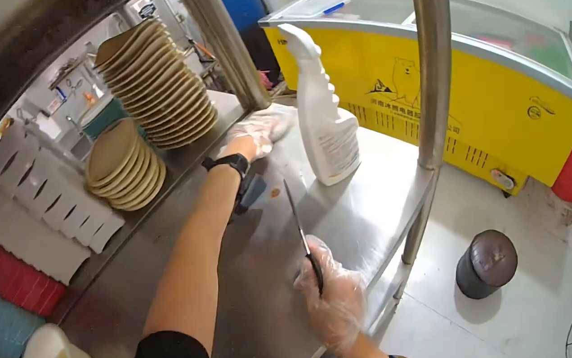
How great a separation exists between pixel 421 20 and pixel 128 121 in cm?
65.6

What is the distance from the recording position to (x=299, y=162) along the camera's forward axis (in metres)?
0.56

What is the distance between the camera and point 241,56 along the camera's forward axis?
567 mm

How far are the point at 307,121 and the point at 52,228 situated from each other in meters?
0.57

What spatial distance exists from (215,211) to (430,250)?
1321 mm

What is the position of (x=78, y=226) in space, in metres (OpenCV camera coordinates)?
(-0.459, 0.099, 0.481)

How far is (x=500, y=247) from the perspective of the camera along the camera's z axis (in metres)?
0.95

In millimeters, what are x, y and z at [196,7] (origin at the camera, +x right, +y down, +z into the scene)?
(-175, -371, 484)

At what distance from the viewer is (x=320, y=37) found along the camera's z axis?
5.204 feet

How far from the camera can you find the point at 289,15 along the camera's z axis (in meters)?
1.46

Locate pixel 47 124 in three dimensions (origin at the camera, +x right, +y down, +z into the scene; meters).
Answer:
(-1.904, -0.507, 1.598)

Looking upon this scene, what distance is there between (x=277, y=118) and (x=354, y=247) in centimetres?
33.4

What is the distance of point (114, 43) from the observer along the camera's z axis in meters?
0.52

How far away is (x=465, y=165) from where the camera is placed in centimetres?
139.8

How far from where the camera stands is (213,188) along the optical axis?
36.1 centimetres

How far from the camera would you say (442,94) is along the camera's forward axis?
32.9 centimetres
